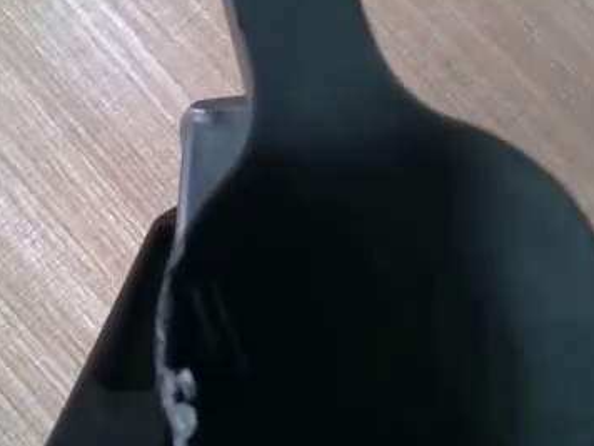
From this vantage point, how far off is the spot at pixel (591,162)?
~23.2 centimetres.
From this vantage point, how far off is the spot at pixel (37,395)?
~17.6 centimetres.
From this vantage point, how far off is the spot at pixel (49,9)?
~20.3 centimetres.
From this vantage point, how far off is the spot at pixel (107,196)?
~19.4 centimetres.
